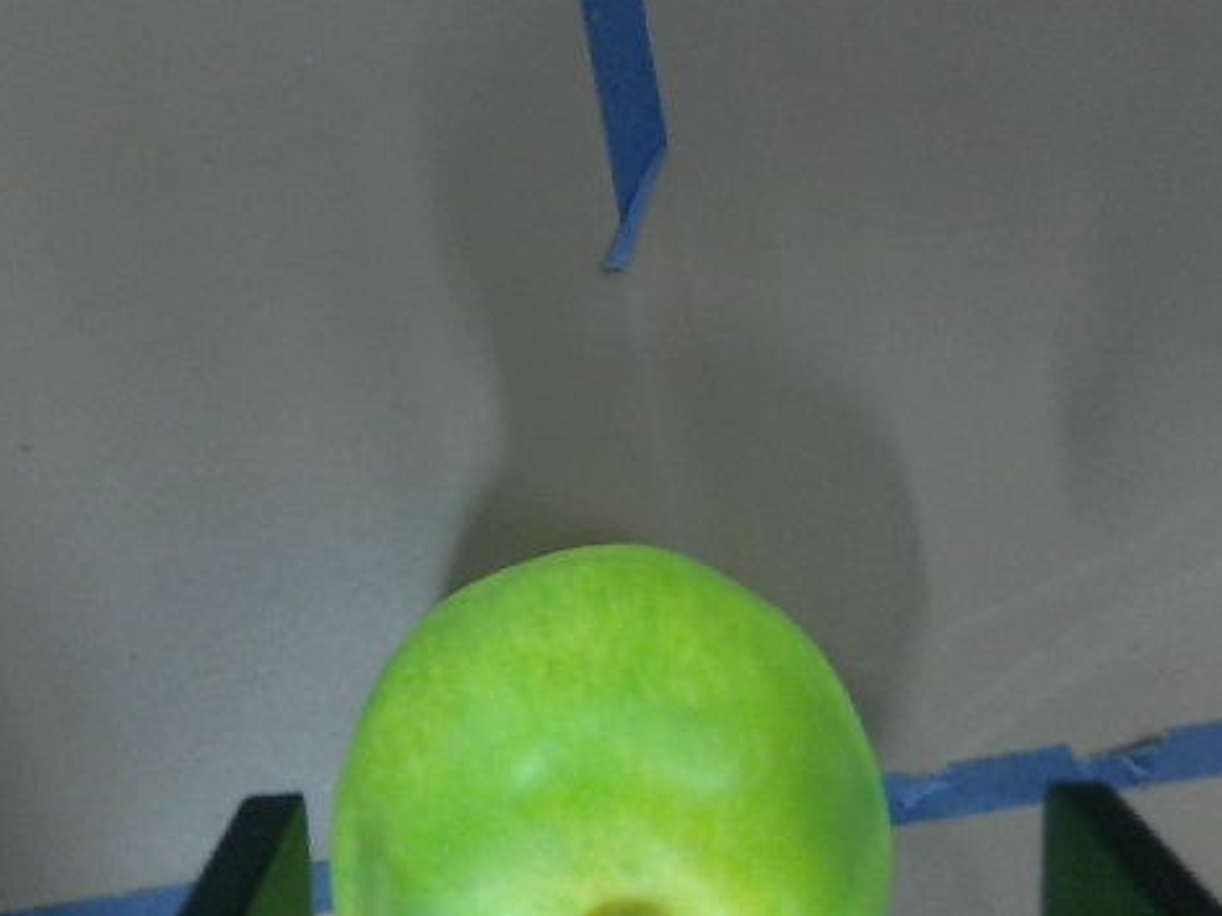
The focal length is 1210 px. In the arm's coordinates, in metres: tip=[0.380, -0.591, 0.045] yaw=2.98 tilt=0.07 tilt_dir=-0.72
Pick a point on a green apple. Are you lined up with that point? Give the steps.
Green apple: at (611, 753)
Spot straight below the gripper: (668, 816)
Offset right in the image ≈ -0.008 m
Offset up in the image ≈ 0.010 m
Image right, in the arm's axes = (cos(yaw), sin(yaw)) = (cos(2.98), sin(2.98)) = (-0.987, 0.161)
Image up, in the arm's axes = (-sin(yaw), cos(yaw)) = (-0.161, -0.987)
Move = offset right * image right + offset up * image up = -0.008 * (-0.987, 0.161) + 0.010 * (-0.161, -0.987) = (0.006, -0.011) m
Target = tip + move = (0.380, -0.591) + (0.006, -0.011) = (0.386, -0.602) m
Distance to move = sqrt(0.006^2 + (-0.011)^2) = 0.013 m
Lined up (within 0.02 m)? 0.013 < 0.02, so yes
